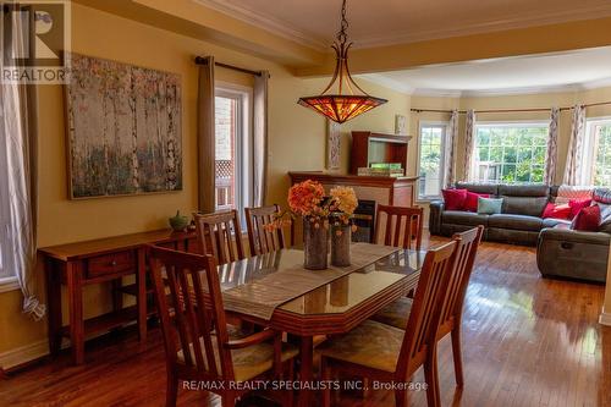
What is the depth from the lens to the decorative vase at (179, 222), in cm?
347.3
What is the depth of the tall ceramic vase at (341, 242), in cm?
258.6
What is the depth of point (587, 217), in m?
4.828
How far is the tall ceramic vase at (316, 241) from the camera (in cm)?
248.2
